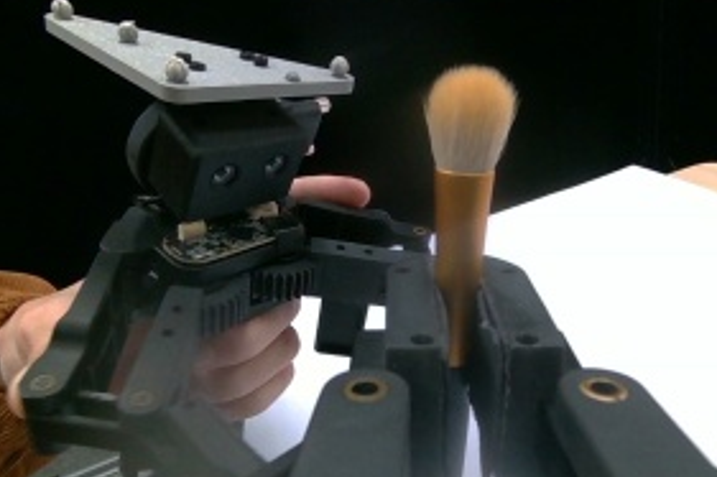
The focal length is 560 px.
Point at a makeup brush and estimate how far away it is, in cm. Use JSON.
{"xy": [473, 95], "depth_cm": 8.0}
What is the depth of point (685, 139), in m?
1.401
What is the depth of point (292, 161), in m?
0.184
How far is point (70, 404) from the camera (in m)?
0.126
